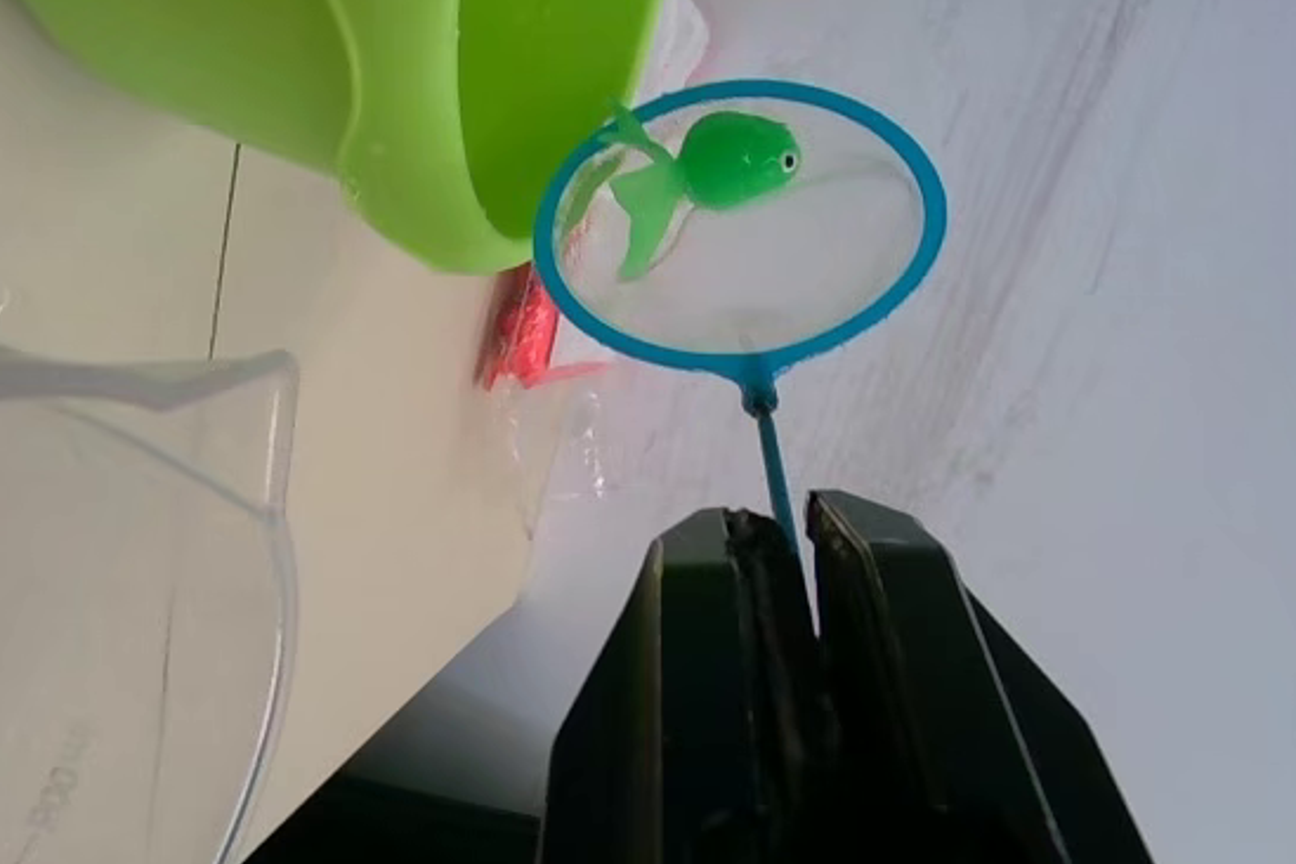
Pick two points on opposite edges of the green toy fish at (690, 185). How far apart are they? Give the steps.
True span: about 3.5 cm
Edges: (615, 193), (791, 175)
Apparent span = sqrt((791 - 615)^2 + (193 - 175)^2) = 177 px
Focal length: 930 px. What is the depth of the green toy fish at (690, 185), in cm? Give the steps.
Distance from the camera = focal length * true span / apparent span = 930 * 3.5 / 177 = 18.4 cm
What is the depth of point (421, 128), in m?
0.173
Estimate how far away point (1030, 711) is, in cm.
6.4
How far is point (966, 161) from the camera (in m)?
0.587
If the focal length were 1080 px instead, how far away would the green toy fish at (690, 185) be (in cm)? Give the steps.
Distance from the camera = focal length * true span / apparent span = 1080 * 3.5 / 177 = 21.4 cm
